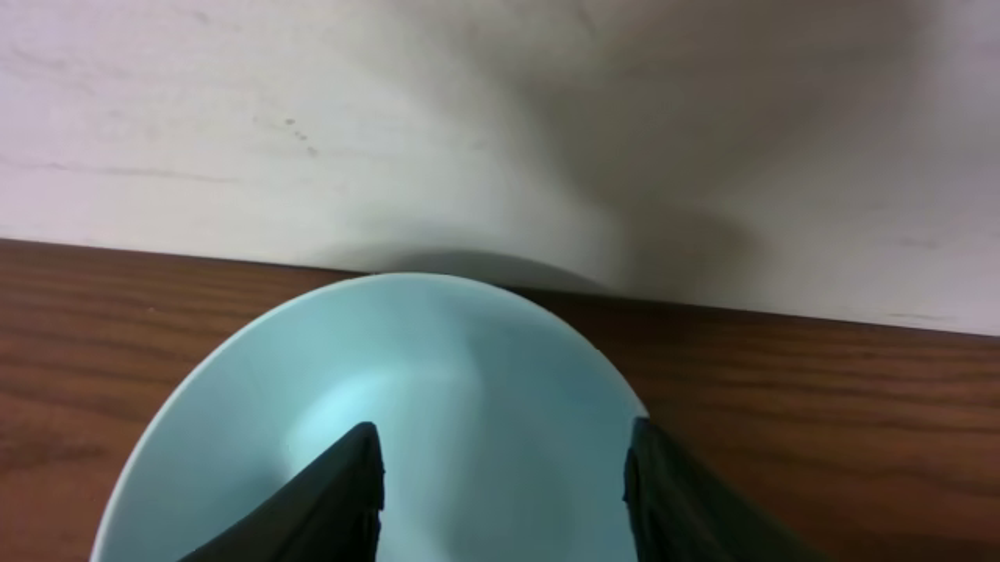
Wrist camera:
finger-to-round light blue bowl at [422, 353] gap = 6 centimetres
